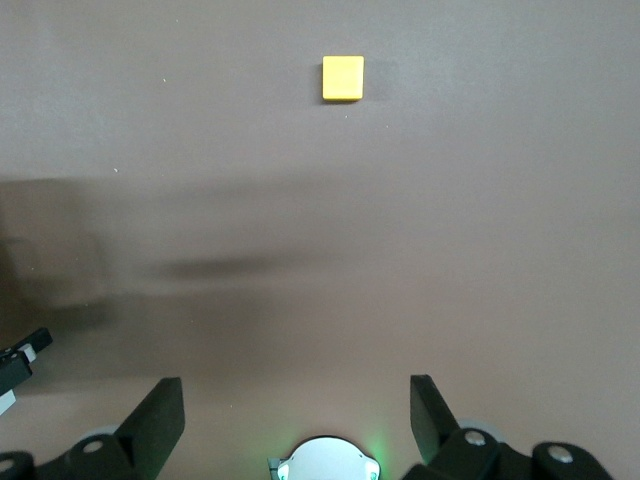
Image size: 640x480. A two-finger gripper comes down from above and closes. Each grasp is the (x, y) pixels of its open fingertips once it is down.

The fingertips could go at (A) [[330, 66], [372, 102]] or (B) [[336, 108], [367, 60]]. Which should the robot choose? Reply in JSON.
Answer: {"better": "B", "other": "finger_hits_object"}

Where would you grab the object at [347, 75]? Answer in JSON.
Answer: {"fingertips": [[316, 80], [369, 80]]}

